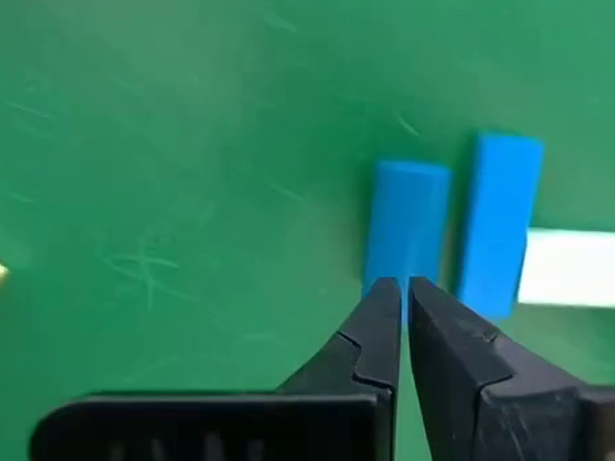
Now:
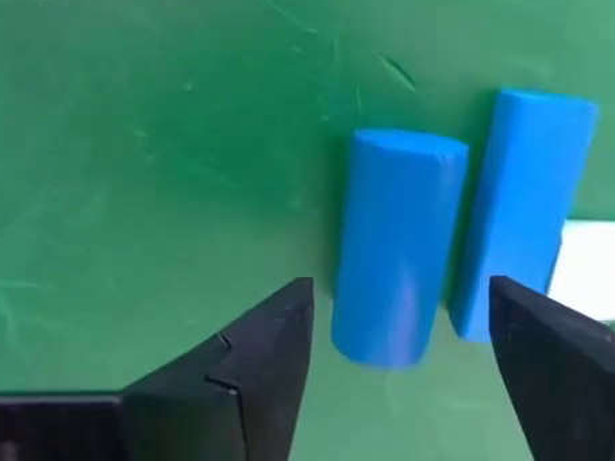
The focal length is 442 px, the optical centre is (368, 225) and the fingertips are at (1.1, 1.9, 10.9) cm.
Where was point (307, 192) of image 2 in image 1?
[347, 201]
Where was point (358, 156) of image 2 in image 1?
[381, 178]
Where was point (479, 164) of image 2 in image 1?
[466, 183]
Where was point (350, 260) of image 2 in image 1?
[374, 243]
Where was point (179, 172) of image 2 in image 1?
[263, 189]
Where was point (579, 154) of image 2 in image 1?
[534, 173]
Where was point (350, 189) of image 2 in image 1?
[374, 196]
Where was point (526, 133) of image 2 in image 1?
[494, 164]
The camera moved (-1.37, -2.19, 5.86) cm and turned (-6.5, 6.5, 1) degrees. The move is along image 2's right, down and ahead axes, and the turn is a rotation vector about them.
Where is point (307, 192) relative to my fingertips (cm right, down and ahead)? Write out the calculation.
Same point in image 1: (347, 201)
Lens distortion: small
Without the rotation = (347, 201) rotated by (6.5, -6.5, -1) degrees = (295, 150)
Parallax in y = 150 − 192 = -42 px
Pixels from centre = 150 − 225 = -75 px
Depth = (focal length × move down − pixels from centre × move ahead) ÷ parallax = (442 × (-2.19) − (-75) × 5.86) ÷ (-42) = (-967.98 − (-439.5)) ÷ (-42) = -528.48 ÷ (-42) = 12.6 cm
Right of the camera = (x − centre x) × depth ÷ focal length = (307 − 368) × 12.6 ÷ 442 = -1.7 cm
Down from the camera = (y − centre y) × depth ÷ focal length = (192 − 225) × 12.6 ÷ 442 = -0.9 cm
Offset = (right, down, depth) − fingertips = (-1.7, -0.9, 12.6) − (1.1, 1.9, 10.9) = (-2.8, -2.8, 1.7) cm
Would the fingertips close on that exact spot? no
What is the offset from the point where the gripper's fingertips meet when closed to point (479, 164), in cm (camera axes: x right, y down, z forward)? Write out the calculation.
Same point in image 1: (466, 183)
Lens distortion: small
Without the rotation = (466, 183) rotated by (6.5, -6.5, -1) degrees = (414, 132)
Parallax in x = 414 − 479 = -65 px
Pixels from centre = 414 − 368 = 46 px
Depth = (focal length × move right − pixels from centre × move ahead) ÷ parallax = (442 × (-1.37) − 46 × 5.86) ÷ (-65) = (-605.54 − 269.56) ÷ (-65) = -875.1 ÷ (-65) = 13.5 cm
Right of the camera = (x − centre x) × depth ÷ focal length = (479 − 368) × 13.5 ÷ 442 = 3.4 cm
Down from the camera = (y − centre y) × depth ÷ focal length = (164 − 225) × 13.5 ÷ 442 = -1.9 cm
Offset = (right, down, depth) − fingertips = (3.4, -1.9, 13.5) − (1.1, 1.9, 10.9) = (2.3, -3.8, 2.6) cm
Would the fingertips close on that exact spot? no
